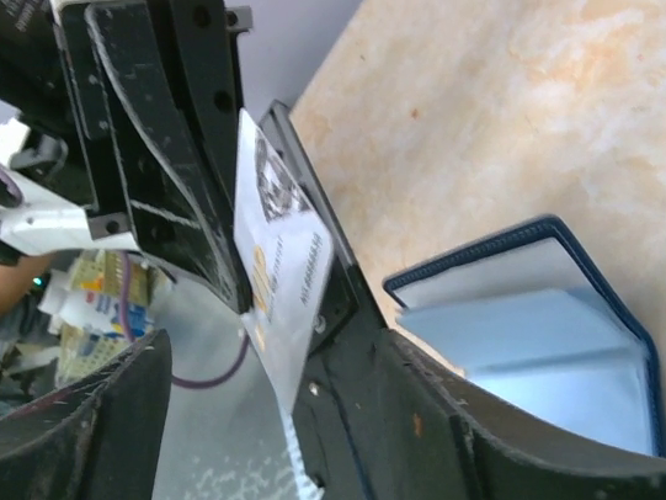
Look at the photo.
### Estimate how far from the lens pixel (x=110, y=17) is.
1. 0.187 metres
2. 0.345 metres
1

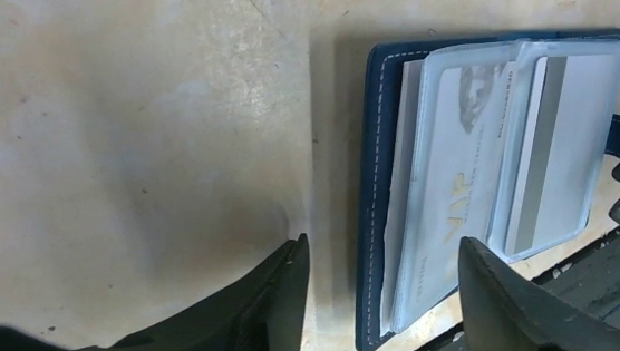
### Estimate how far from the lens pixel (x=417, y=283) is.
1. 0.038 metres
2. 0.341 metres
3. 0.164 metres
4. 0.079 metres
3

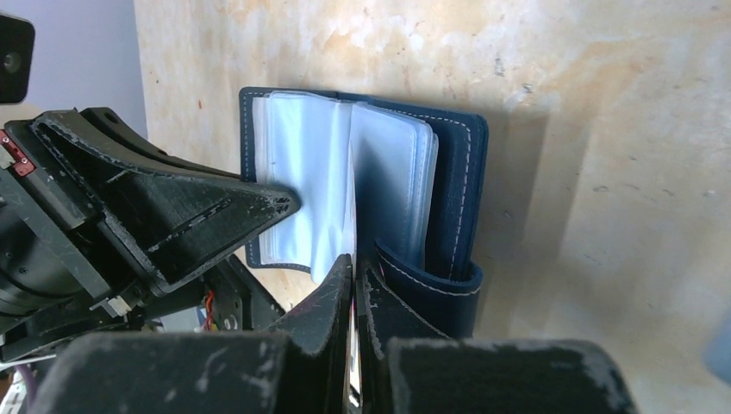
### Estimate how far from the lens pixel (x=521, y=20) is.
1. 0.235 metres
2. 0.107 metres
2

